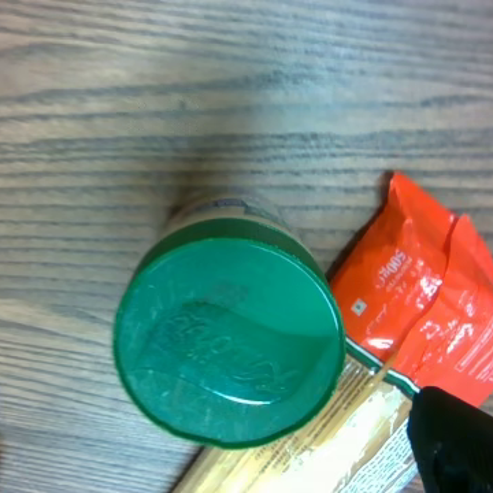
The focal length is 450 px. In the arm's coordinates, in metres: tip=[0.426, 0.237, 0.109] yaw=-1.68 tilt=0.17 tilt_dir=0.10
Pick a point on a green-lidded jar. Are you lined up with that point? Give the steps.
Green-lidded jar: pixel (229, 340)
Going straight down, the gripper lands at: (202, 370)
Error right in the picture ≈ 0.006 m
Error up in the picture ≈ 0.008 m
Picture right, in the arm's axes = (cos(yaw), sin(yaw)) = (cos(-1.68), sin(-1.68)) = (-0.109, -0.994)
Picture up, in the arm's axes = (-sin(yaw), cos(yaw)) = (0.994, -0.109)
Move = error right × picture right + error up × picture up = 0.006 × (-0.109, -0.994) + 0.008 × (0.994, -0.109) = (0.007, -0.007) m
New position = tip + move = (0.426, 0.237) + (0.007, -0.007) = (0.433, 0.230) m
Length of the move = √(0.007² + (-0.007)²) = 0.010 m
Lined up (within 0.02 m)? 0.010 < 0.02, so yes
